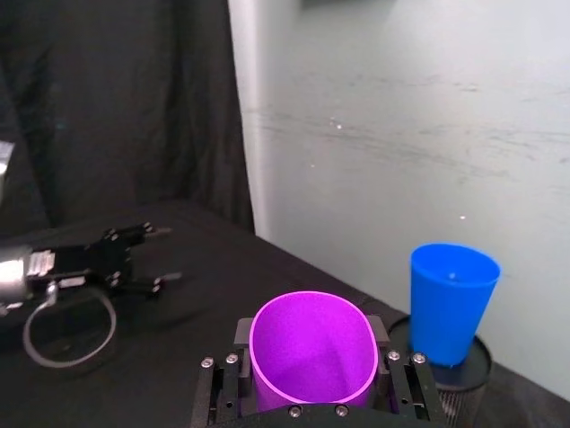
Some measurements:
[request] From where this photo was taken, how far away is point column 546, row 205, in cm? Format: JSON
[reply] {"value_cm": 58}
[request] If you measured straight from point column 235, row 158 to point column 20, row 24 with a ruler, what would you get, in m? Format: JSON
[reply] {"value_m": 0.56}
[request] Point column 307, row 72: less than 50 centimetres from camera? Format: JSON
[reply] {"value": false}
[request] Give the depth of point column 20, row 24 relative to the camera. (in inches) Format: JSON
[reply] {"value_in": 27}
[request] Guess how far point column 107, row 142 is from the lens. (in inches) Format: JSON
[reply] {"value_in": 32}
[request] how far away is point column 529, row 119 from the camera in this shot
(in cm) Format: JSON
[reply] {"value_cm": 56}
